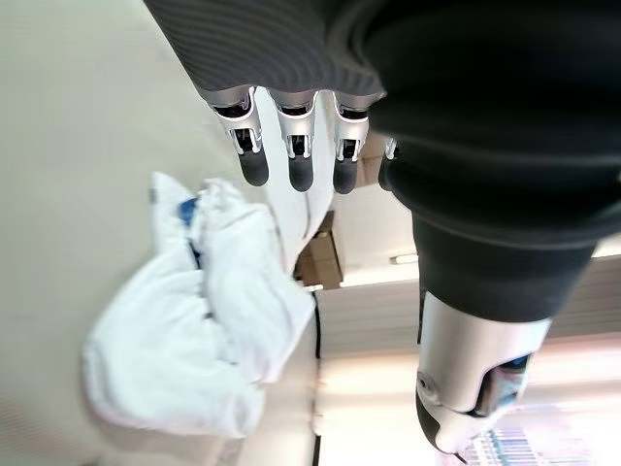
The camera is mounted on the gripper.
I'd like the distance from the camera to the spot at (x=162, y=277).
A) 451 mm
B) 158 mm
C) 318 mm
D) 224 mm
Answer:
C)
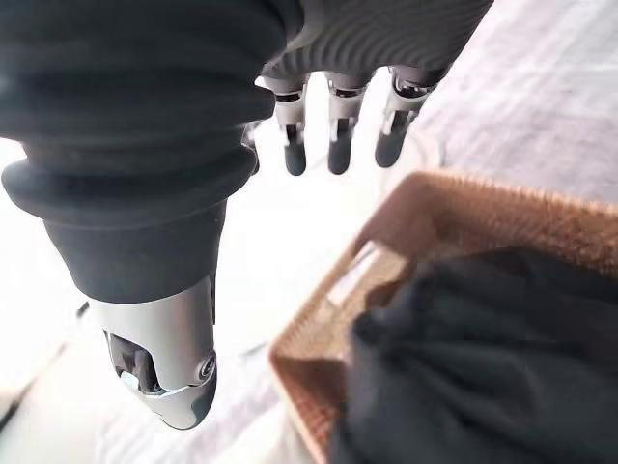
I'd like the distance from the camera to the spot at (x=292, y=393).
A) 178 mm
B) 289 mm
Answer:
B)
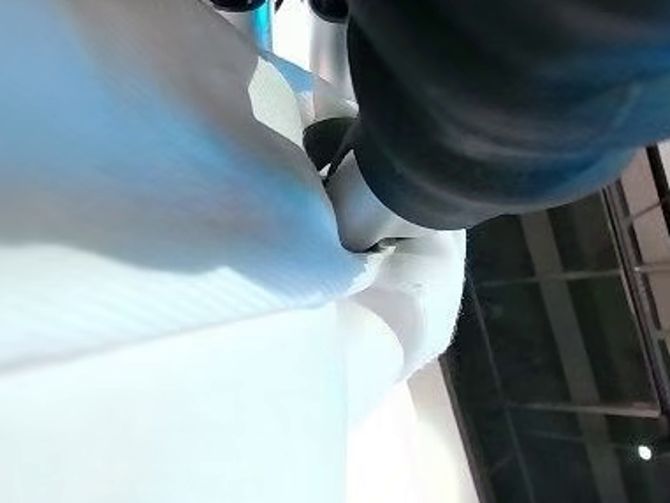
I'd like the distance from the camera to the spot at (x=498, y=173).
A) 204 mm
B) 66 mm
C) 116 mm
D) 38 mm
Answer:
B)
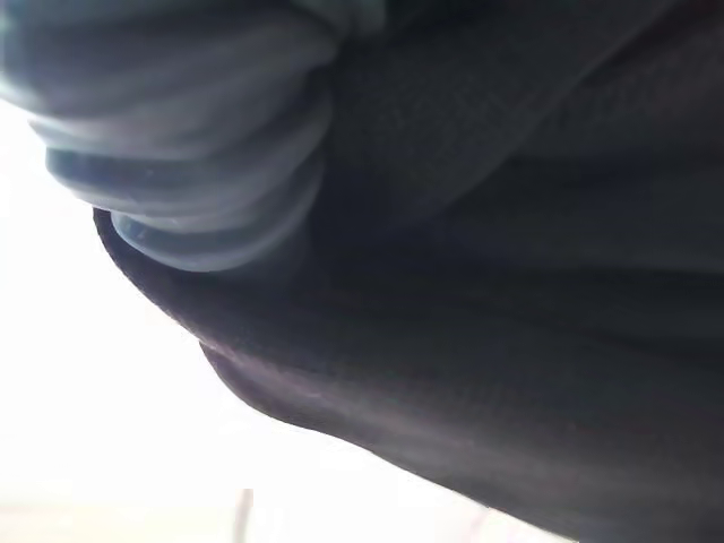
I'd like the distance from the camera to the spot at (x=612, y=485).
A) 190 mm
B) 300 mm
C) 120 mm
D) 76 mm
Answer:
D)
